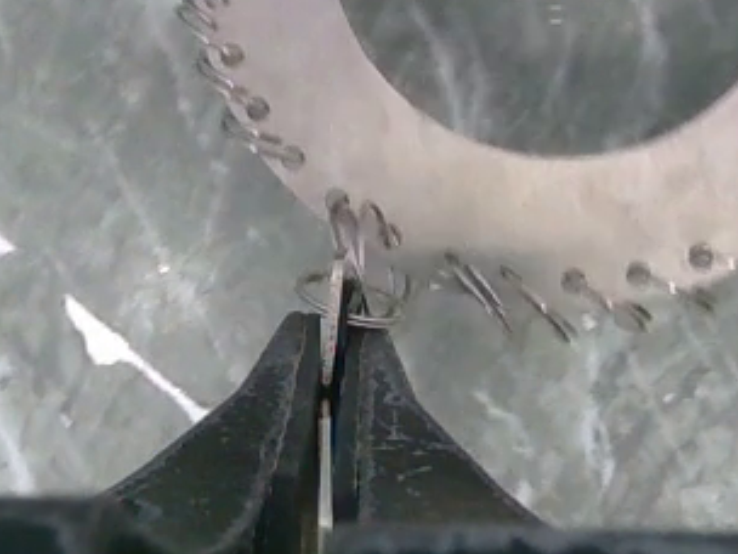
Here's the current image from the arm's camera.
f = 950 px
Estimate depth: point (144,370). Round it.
About 0.25 metres from the camera.
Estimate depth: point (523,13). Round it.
About 0.20 metres from the camera.
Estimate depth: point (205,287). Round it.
About 0.24 metres from the camera.
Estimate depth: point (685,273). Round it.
About 0.19 metres from the camera.
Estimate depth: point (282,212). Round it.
About 0.23 metres from the camera.
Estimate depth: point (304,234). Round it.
About 0.23 metres from the camera.
